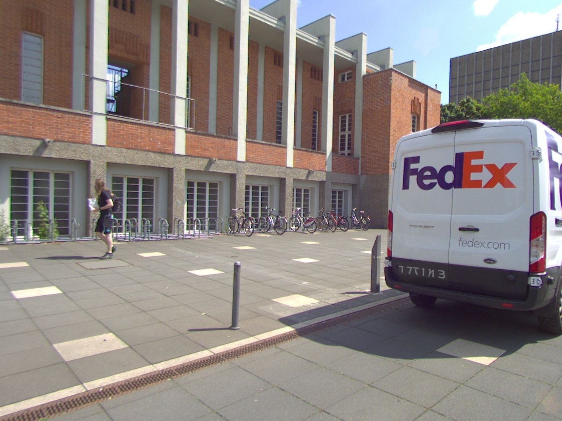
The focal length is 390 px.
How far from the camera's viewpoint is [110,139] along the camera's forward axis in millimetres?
14069

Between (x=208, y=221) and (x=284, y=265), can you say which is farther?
(x=208, y=221)

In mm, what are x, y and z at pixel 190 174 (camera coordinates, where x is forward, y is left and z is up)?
(16562, 3765, 1462)

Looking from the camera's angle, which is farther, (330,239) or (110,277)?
(330,239)

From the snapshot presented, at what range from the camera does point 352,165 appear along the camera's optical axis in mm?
22708

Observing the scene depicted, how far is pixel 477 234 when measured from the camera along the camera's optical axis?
4351 mm

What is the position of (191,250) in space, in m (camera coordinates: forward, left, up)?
(11.27, 2.55, -1.10)

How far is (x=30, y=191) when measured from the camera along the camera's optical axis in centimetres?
1334

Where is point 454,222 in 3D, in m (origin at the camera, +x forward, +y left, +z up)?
(4.56, -2.11, -0.15)

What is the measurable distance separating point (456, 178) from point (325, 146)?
56.0 ft

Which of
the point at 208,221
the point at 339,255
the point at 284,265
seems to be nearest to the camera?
the point at 284,265

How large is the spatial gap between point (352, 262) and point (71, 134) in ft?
33.1

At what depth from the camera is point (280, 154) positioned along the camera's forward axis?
62.7ft

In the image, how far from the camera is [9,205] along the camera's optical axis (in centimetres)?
1291

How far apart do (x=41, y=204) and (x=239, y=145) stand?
25.5ft

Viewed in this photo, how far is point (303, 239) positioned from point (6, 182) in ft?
32.1

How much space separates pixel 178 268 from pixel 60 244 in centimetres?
559

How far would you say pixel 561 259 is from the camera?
431 cm

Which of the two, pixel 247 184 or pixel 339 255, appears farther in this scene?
pixel 247 184

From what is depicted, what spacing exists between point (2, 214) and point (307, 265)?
981 cm

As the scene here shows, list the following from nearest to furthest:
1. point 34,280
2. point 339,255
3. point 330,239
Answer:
point 34,280 < point 339,255 < point 330,239

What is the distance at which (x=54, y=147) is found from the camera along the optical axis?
13.0 meters

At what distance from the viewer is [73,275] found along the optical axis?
7607mm
